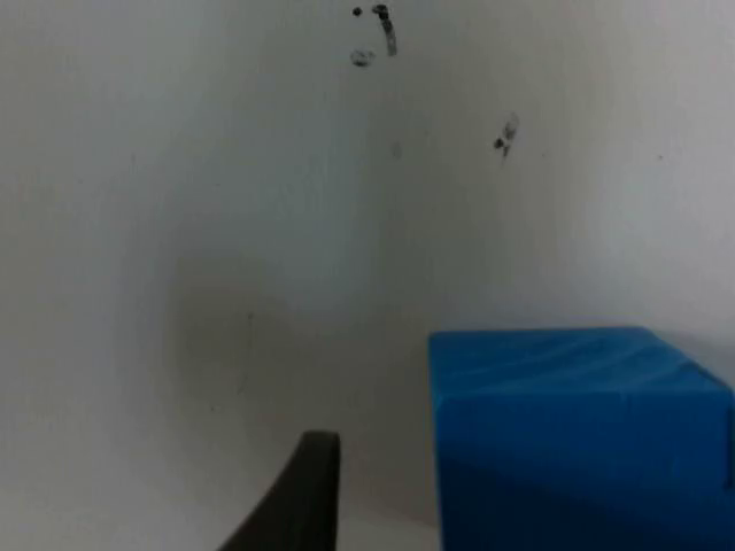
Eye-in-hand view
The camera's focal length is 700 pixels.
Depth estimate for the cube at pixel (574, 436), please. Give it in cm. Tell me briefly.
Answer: 11 centimeters or so.
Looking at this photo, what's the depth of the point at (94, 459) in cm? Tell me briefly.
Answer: The camera is 18 centimeters from the point at (94, 459).
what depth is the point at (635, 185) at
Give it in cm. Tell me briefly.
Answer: I'd estimate 16 centimeters.
